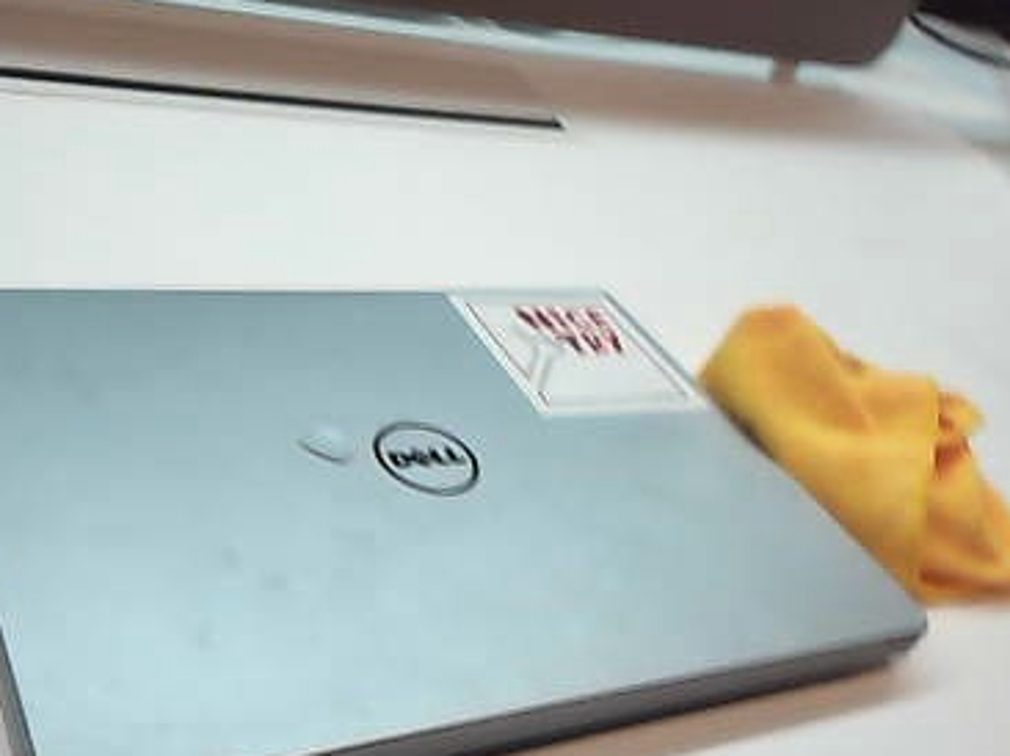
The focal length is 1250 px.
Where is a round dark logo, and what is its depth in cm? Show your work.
Location: (426, 456)
Edges: (377, 433), (475, 482)
Size in the image = sqrt((475 - 377)^2 + (482 - 433)^2) = 110 px
Physical size: about 4.0 cm
Depth = focal length * physical size / size in the image = 1250 * 4.0 / 110 = 45.5 cm
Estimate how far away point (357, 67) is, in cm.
81.9
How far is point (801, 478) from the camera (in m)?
0.52
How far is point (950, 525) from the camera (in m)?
0.51
